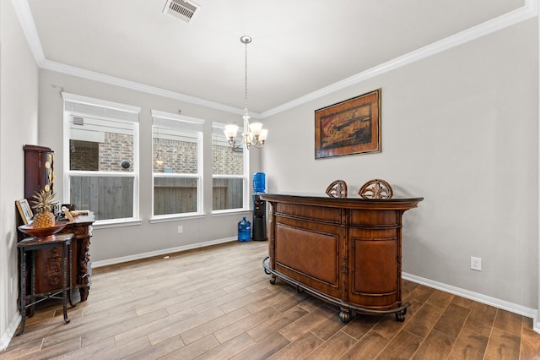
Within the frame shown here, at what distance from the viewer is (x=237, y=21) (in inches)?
92.0

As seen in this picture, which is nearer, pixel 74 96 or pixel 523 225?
pixel 523 225

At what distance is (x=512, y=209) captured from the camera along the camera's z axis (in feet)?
7.38

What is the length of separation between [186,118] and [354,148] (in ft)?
9.90

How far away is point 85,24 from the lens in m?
2.36

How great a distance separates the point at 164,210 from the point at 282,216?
98.4 inches

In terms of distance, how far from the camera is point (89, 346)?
176cm

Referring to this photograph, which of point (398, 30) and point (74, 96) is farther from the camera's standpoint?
point (74, 96)

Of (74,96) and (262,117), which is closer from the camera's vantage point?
(74,96)

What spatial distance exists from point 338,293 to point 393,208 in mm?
914

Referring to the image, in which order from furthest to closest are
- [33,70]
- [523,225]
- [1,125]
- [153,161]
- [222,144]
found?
[222,144] > [153,161] > [33,70] > [523,225] > [1,125]

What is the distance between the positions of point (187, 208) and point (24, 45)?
9.70 feet

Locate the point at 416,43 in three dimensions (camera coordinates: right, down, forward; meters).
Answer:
(1.70, -1.58, 2.70)

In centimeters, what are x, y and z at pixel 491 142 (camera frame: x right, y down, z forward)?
(224, -38, 236)

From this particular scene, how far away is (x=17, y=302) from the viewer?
2084 millimetres

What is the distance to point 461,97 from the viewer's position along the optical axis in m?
2.56

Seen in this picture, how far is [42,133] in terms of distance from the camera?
306 cm

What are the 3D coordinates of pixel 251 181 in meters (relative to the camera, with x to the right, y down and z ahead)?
(-0.43, 0.03, 5.31)

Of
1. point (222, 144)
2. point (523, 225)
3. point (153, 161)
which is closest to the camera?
point (523, 225)

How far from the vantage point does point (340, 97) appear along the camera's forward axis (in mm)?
3775

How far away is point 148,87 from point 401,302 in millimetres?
4500

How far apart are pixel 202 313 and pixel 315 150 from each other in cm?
305

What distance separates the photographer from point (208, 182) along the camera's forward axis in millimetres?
4590
